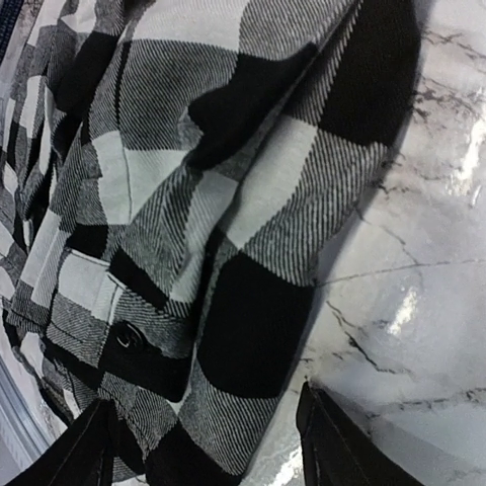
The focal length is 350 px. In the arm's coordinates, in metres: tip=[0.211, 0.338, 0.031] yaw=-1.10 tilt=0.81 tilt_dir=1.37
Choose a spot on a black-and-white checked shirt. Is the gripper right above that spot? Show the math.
Black-and-white checked shirt: pixel (193, 142)
Where the gripper would land: (218, 410)
Error right in the picture ≈ -0.002 m
Error up in the picture ≈ 0.080 m
Picture right, in the arm's axes = (cos(yaw), sin(yaw)) = (cos(-1.10), sin(-1.10)) = (0.454, -0.891)
Picture up, in the arm's axes = (-sin(yaw), cos(yaw)) = (0.891, 0.454)
Move = error right · picture right + error up · picture up = -0.002 · (0.454, -0.891) + 0.080 · (0.891, 0.454) = (0.070, 0.038) m
New position = tip + move = (0.211, 0.338) + (0.070, 0.038) = (0.281, 0.376) m
Length of the move = √(0.070² + 0.038²) = 0.080 m
Lined up (within 0.02 m)? 0.080 ≥ 0.02, so no
